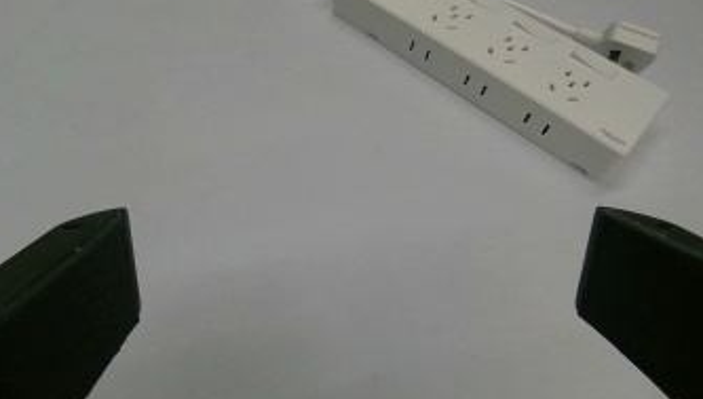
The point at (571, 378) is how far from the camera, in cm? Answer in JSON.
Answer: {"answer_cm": 19.2}
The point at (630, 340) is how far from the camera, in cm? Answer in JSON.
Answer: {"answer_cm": 8.5}
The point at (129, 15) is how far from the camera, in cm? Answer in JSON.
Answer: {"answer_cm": 29.2}
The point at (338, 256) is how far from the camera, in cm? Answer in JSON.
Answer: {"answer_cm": 21.0}
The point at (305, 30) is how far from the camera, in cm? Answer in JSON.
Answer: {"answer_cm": 31.6}
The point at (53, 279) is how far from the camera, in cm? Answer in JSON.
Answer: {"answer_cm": 6.3}
